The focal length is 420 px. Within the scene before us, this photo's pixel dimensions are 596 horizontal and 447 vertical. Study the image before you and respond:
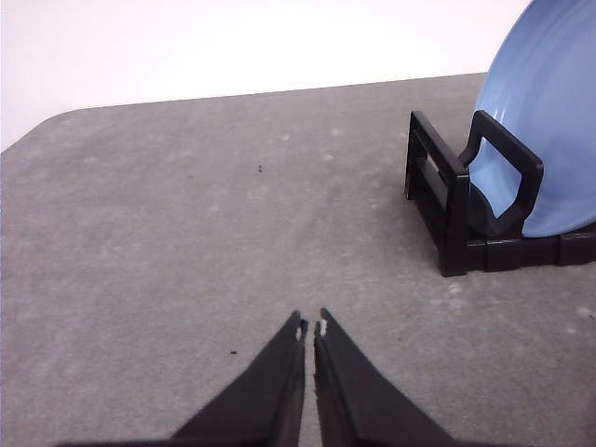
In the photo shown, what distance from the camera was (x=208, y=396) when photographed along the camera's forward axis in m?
0.235

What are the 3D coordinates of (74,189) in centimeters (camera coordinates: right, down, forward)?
(-25.4, -3.6, 45.9)

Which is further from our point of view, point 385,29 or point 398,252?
point 385,29

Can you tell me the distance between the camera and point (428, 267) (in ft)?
1.021

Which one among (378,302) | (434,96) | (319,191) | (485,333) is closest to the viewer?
(485,333)

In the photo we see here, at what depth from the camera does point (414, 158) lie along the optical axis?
0.373 m

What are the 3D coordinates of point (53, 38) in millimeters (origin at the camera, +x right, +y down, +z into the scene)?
(-389, -279, 643)

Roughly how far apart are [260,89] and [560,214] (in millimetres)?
528

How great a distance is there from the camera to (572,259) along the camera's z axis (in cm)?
29.7

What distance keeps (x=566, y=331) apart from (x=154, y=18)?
0.657 meters

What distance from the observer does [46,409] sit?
0.774 ft

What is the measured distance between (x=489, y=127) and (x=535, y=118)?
49mm

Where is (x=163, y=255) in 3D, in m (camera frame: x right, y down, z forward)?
(-0.120, 0.027, 0.348)

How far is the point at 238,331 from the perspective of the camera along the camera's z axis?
27.3cm

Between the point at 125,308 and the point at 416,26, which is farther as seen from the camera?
the point at 416,26

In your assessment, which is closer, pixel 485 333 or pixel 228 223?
pixel 485 333

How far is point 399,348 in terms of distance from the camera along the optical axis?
0.826 feet

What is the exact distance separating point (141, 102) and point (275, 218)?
44.9 cm

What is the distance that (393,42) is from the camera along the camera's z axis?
0.669m

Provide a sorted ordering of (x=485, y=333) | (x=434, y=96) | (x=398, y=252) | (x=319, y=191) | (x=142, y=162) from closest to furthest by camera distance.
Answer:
1. (x=485, y=333)
2. (x=398, y=252)
3. (x=319, y=191)
4. (x=142, y=162)
5. (x=434, y=96)

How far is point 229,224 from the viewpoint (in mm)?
378

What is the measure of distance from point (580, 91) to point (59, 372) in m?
0.398

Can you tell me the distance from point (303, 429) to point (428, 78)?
621 mm
